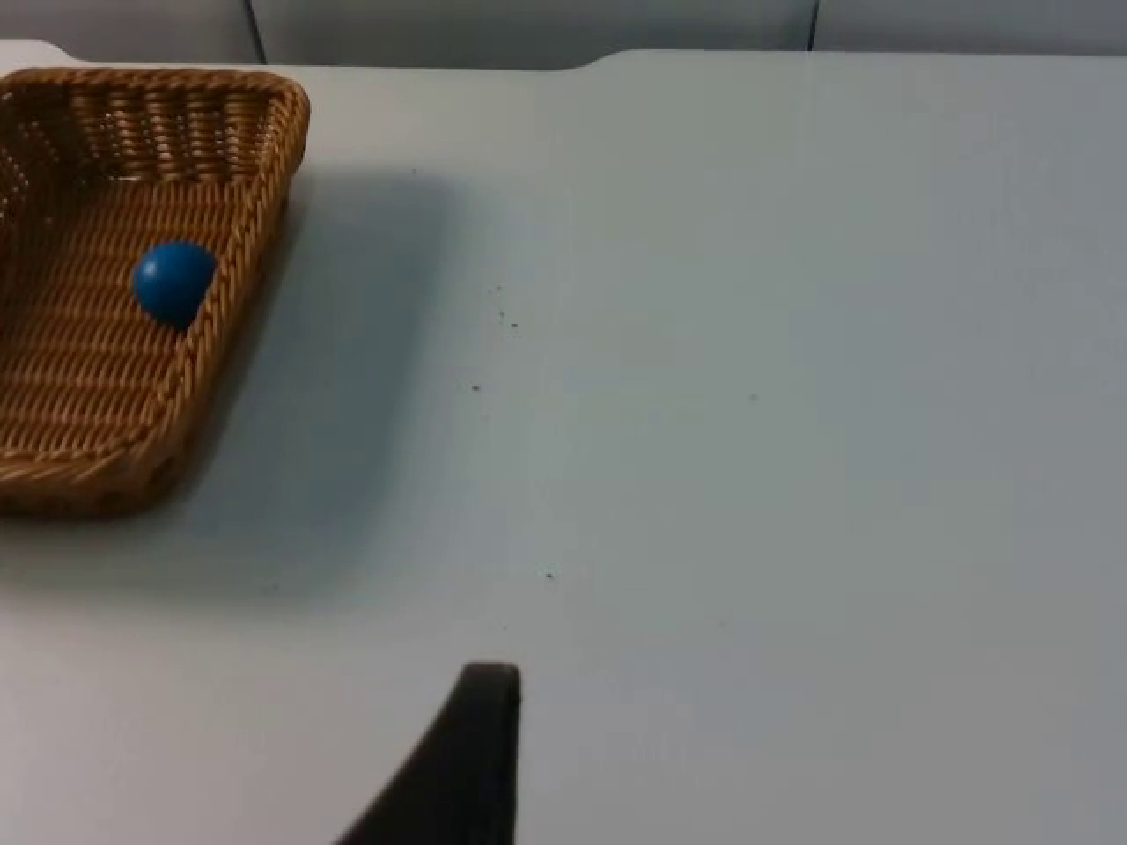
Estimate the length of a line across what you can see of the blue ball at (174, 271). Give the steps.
Real size ~ 4.1 cm
Opposite edges: (154, 317), (187, 242)
Apparent size = sqrt((187 - 154)**2 + (317 - 242)**2) = 82 px
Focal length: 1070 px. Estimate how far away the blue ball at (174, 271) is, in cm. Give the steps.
Depth = focal length * real size / apparent size = 1070 * 4.1 / 82 = 53.5 cm
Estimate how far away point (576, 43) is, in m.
0.774
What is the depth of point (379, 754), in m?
0.410
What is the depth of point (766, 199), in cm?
62.6
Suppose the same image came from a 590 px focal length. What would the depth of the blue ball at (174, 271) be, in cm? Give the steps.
Depth = focal length * real size / apparent size = 590 * 4.1 / 82 = 29.5 cm
